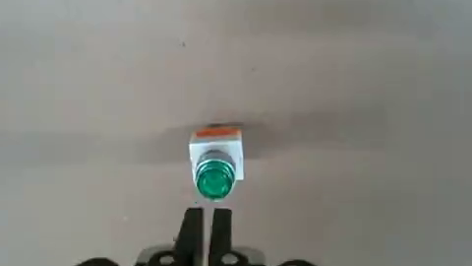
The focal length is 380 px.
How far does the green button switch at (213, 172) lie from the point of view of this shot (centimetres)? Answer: roughly 24.3 centimetres
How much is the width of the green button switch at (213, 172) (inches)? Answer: roughly 1.0 inches
